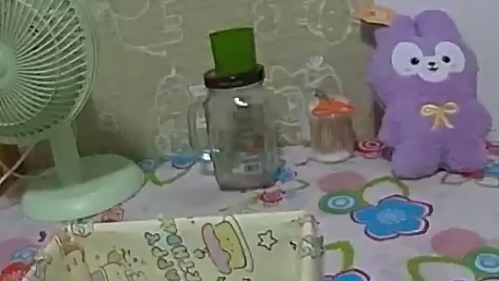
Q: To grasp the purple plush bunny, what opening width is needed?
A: 4.7 inches
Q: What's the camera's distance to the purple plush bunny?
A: 26.4 inches
